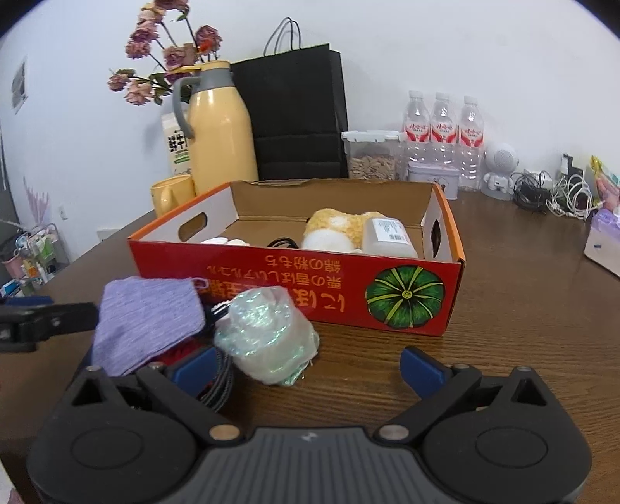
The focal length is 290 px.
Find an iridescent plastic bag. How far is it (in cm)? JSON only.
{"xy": [270, 340], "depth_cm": 16.6}
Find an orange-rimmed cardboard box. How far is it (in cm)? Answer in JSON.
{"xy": [352, 289], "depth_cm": 21.5}
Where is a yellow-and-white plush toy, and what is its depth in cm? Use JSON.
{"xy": [332, 230], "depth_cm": 28.0}
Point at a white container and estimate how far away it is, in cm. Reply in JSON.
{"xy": [446, 177], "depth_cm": 50.0}
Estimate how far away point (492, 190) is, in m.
0.544
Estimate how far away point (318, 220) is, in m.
0.293
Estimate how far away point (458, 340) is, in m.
0.213
